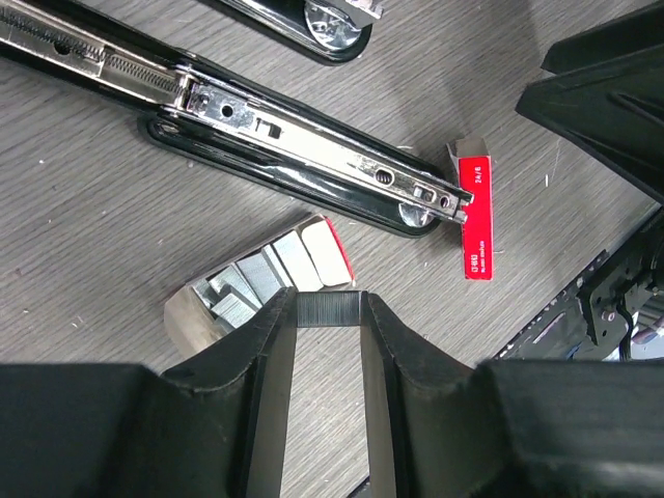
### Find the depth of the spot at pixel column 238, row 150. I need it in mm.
Around 161mm.

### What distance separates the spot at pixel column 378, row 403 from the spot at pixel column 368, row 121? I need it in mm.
About 147mm, straight-line.

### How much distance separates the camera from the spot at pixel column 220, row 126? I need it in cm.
Estimated at 13.7cm.

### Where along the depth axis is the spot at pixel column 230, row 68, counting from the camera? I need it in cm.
Looks like 16.3cm.

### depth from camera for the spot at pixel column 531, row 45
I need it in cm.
Approximately 23.6cm.

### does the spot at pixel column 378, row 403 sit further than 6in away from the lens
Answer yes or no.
No

